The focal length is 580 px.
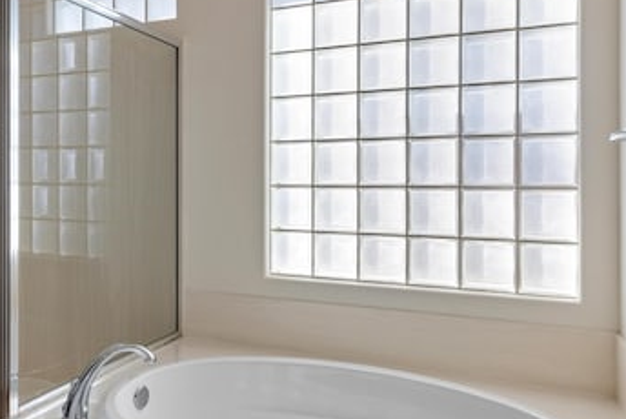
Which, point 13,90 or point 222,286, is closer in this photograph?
point 13,90

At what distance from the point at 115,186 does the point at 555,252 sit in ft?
5.46

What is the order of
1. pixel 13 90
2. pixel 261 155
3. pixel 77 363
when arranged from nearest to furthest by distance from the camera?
pixel 13 90
pixel 77 363
pixel 261 155

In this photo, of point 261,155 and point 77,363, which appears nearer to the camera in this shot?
point 77,363

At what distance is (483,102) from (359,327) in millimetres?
978

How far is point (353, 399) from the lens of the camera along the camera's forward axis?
2068 mm

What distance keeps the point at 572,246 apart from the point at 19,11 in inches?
79.9

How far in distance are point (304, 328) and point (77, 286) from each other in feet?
3.09

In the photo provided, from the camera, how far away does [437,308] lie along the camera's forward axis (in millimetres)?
2266

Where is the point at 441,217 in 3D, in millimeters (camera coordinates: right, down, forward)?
(482, 33, 2305)

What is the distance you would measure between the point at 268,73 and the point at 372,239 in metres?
0.83

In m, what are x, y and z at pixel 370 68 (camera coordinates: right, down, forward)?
(0.22, -0.57, 2.39)

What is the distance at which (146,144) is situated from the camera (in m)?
2.37

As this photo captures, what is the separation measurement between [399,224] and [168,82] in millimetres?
1172

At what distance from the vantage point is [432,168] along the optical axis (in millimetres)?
2309

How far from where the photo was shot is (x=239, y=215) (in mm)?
2513

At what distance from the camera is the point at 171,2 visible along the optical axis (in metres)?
2.63

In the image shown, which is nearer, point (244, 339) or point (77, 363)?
point (77, 363)

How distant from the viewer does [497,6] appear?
2.24 meters

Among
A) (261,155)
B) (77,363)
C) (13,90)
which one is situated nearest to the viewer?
(13,90)

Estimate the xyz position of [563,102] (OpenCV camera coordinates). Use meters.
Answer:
(0.87, -0.38, 2.18)

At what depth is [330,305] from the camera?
7.84 feet

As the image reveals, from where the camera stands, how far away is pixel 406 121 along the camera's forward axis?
233cm
